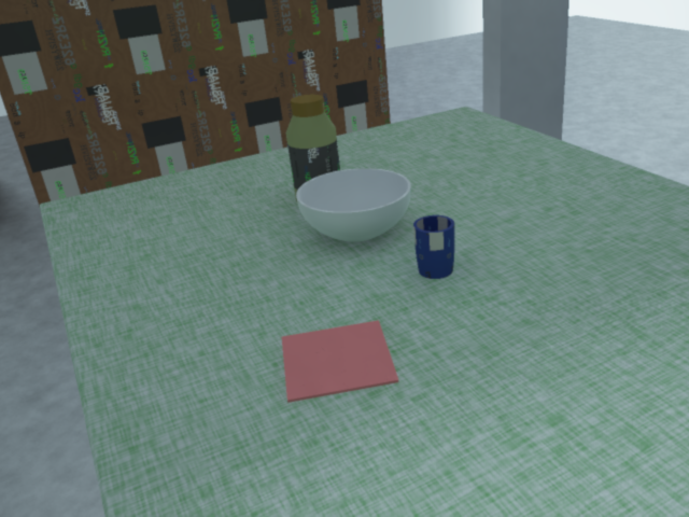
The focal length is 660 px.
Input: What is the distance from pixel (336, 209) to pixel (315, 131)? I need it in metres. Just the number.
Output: 0.074
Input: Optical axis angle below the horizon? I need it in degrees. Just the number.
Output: 28
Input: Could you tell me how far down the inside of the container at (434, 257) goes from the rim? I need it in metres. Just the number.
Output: 0.037
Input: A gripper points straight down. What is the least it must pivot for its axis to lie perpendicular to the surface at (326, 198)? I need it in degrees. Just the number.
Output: 58
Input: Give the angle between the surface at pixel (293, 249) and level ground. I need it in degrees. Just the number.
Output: 0
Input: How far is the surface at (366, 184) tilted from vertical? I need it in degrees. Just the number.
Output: 20
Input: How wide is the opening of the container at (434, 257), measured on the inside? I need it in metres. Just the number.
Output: 0.026
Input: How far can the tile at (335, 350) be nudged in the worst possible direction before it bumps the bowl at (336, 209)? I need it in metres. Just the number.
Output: 0.103
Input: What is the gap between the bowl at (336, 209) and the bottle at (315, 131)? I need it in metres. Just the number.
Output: 0.022
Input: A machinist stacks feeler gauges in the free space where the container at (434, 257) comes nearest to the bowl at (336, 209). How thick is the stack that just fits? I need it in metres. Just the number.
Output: 0.037
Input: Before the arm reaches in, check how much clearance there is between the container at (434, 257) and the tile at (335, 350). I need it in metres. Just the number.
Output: 0.066
